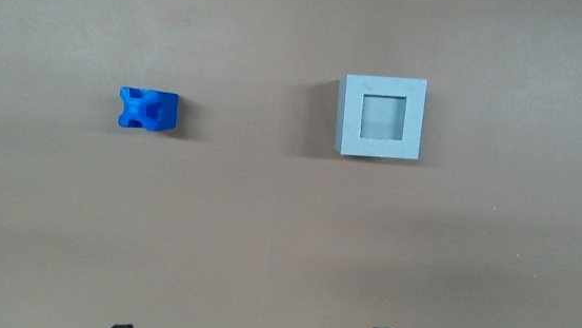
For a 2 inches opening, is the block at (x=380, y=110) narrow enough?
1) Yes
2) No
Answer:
2
